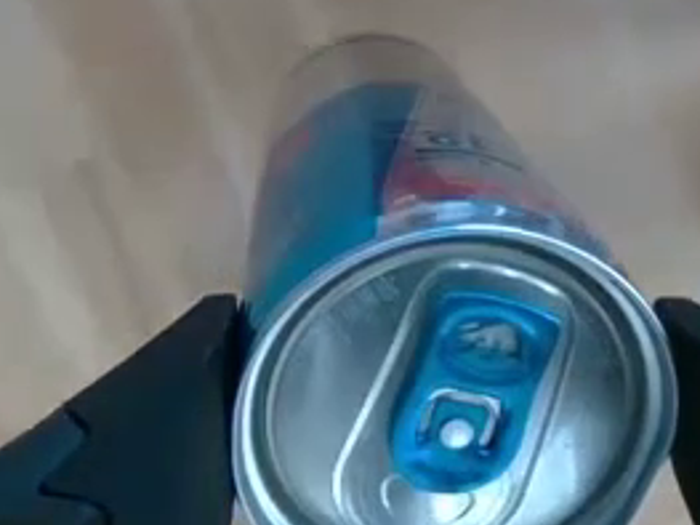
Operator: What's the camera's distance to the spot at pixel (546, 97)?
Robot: It's roughly 26.2 centimeters from the lens.
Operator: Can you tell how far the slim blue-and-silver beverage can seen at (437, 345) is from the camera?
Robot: About 10.0 centimeters from the camera.
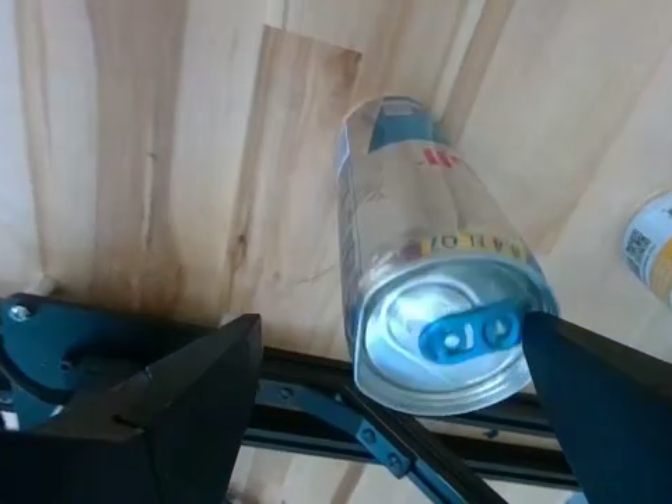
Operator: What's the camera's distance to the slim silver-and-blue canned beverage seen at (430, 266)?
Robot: It's roughly 10.0 centimeters from the lens.
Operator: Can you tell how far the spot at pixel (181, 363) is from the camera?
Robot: About 7.8 centimeters from the camera.
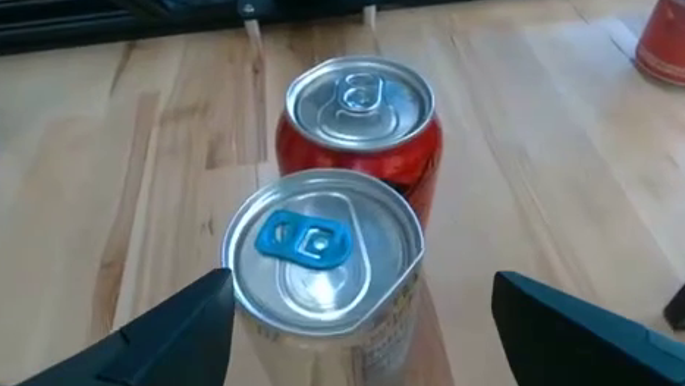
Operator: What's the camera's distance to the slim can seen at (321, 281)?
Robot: It's roughly 12.2 centimeters from the lens.
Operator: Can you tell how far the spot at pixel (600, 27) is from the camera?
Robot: About 41.9 centimeters from the camera.
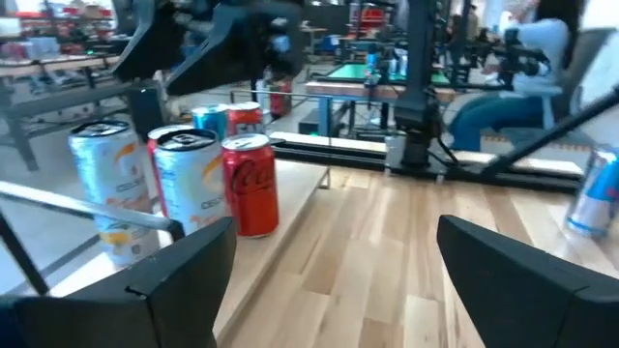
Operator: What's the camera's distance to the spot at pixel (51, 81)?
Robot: It's roughly 355.0 centimeters from the lens.
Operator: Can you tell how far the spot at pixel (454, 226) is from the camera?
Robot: About 9.6 centimeters from the camera.
